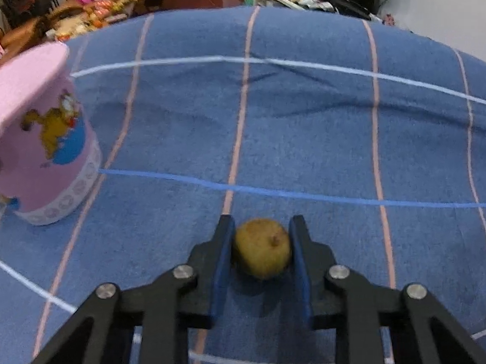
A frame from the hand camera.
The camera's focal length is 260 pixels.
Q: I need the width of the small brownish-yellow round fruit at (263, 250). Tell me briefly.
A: About 0.023 m across.
